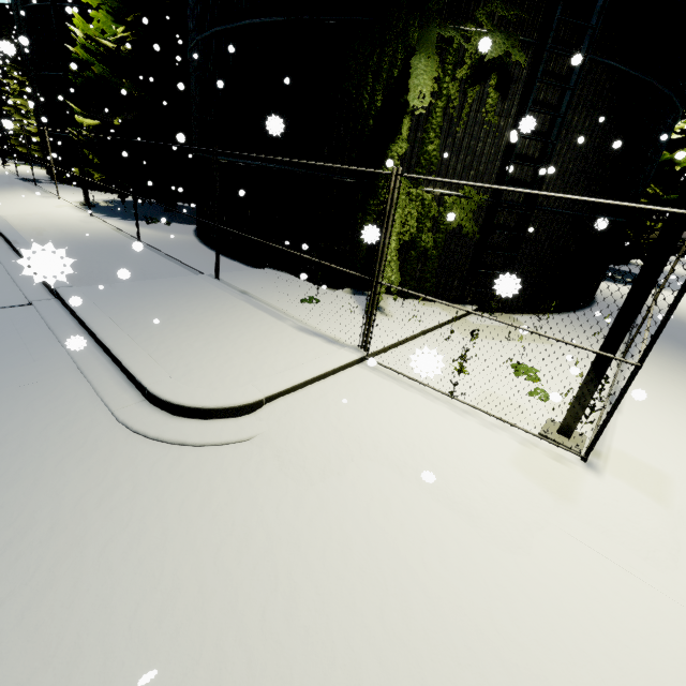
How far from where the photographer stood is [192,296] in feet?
24.6

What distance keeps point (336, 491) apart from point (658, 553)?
10.9ft

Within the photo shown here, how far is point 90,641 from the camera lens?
7.49 feet

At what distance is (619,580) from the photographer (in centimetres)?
320

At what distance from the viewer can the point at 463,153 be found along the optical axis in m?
8.09

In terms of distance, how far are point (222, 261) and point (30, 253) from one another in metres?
10.3

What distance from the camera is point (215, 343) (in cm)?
570

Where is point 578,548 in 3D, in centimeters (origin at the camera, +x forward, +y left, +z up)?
(345, -237, -207)

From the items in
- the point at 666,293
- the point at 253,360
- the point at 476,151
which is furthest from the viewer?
the point at 666,293

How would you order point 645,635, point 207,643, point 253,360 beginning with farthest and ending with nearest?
point 253,360 > point 645,635 > point 207,643

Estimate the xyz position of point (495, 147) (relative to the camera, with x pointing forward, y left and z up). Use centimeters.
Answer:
(807, -359, 460)

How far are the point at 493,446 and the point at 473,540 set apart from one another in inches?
58.0

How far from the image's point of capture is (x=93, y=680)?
2.12 meters

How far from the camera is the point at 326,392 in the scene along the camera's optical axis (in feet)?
16.7

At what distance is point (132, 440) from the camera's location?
3920mm

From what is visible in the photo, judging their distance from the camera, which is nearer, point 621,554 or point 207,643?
point 207,643

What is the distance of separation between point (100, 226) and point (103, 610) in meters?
14.6

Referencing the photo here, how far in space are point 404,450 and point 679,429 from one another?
16.1 feet

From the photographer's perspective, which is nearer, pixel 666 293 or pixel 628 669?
pixel 628 669

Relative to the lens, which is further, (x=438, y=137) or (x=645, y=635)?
(x=438, y=137)

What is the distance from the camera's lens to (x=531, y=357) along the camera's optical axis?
7430mm

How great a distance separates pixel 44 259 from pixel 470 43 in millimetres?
9096

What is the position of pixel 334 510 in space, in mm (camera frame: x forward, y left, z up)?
(3449, 81, -1687)
